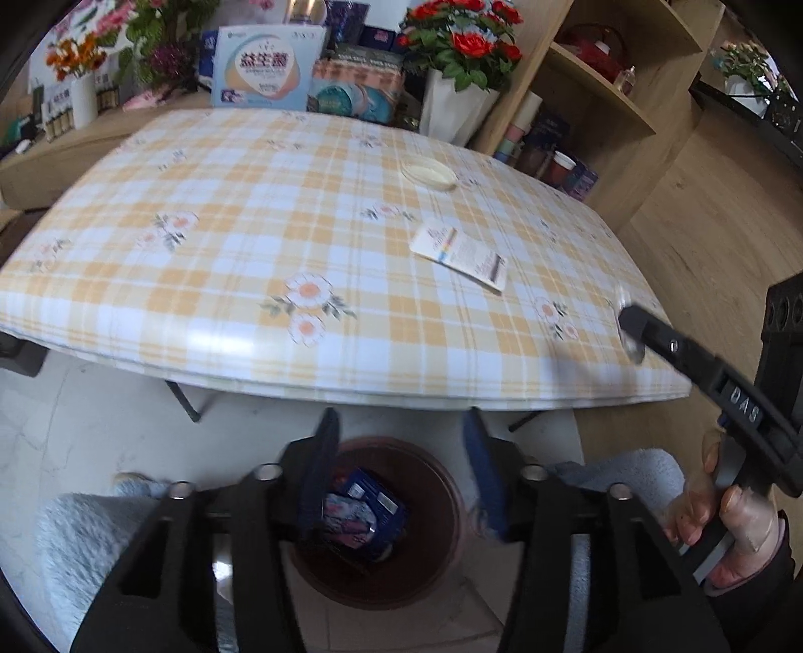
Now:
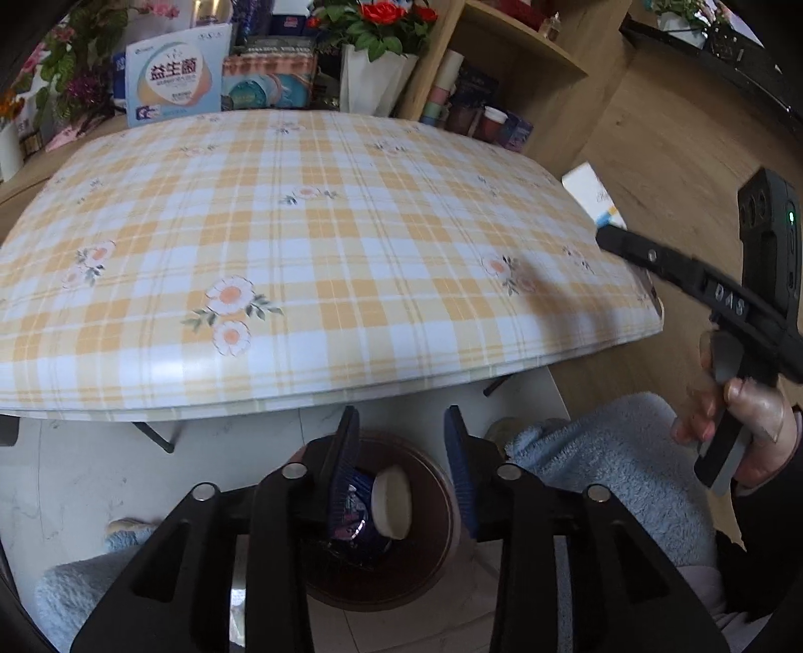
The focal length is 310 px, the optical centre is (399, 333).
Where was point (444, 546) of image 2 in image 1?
[444, 562]
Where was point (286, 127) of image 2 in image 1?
[370, 140]
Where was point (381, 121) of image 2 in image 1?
[458, 151]
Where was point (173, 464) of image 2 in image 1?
[196, 433]
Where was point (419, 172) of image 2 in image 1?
[489, 208]
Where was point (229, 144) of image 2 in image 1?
[315, 147]
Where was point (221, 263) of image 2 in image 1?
[303, 260]
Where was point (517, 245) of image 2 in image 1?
[568, 293]
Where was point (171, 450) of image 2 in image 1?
[197, 419]
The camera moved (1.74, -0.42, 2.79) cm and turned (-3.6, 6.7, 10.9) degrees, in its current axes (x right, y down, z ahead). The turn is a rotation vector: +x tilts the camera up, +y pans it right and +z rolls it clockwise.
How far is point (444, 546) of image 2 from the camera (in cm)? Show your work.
Match in image 1: (444, 562)
Lens distortion: too large to triangulate
Estimated depth ≈ 34.8 cm
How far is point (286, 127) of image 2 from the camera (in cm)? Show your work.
Match in image 1: (370, 140)
Lens distortion: too large to triangulate
Estimated depth ≈ 41.3 cm
